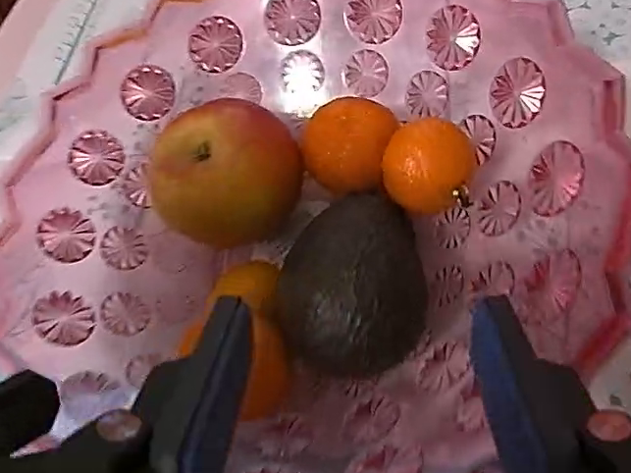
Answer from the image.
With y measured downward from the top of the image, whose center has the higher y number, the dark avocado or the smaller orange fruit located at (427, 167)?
the dark avocado
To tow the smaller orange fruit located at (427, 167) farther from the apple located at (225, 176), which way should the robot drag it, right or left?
right
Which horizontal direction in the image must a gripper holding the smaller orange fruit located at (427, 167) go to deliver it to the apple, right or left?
left
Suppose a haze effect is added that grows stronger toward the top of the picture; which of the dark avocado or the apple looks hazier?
the apple
